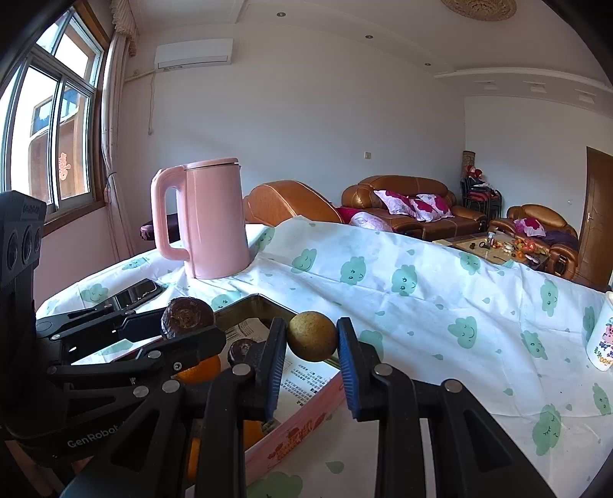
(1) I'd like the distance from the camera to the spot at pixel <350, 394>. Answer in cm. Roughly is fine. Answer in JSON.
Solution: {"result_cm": 7}
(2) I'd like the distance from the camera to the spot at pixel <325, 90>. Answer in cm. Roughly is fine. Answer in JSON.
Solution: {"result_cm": 221}
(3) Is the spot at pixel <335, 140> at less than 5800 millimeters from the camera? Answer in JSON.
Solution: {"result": true}
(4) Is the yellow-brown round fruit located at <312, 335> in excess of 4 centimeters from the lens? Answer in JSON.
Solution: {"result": true}
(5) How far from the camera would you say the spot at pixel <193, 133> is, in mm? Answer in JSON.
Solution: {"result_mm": 1834}
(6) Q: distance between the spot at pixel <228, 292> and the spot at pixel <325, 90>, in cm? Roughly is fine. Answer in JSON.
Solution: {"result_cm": 280}
